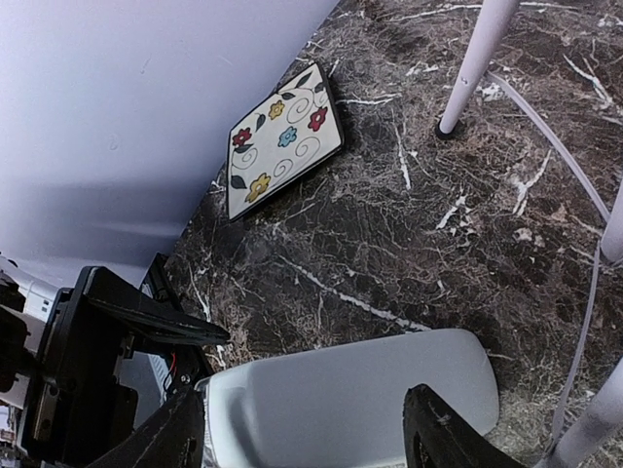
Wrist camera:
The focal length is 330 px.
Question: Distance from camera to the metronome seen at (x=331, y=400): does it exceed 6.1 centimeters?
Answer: Yes.

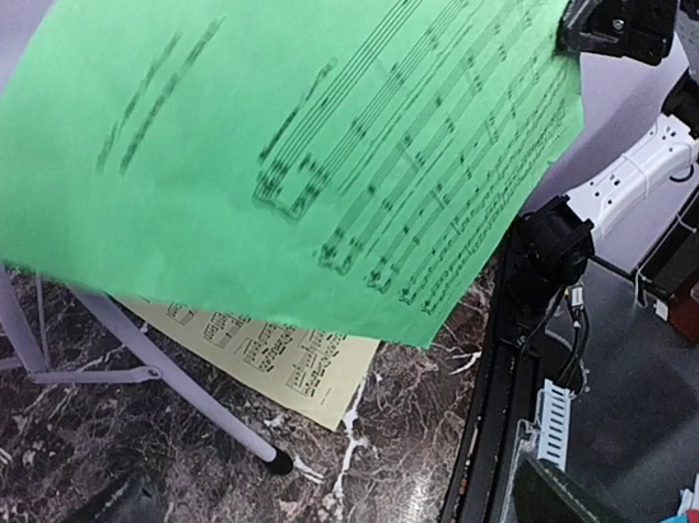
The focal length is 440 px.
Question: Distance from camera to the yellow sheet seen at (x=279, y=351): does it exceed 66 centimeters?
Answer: No.

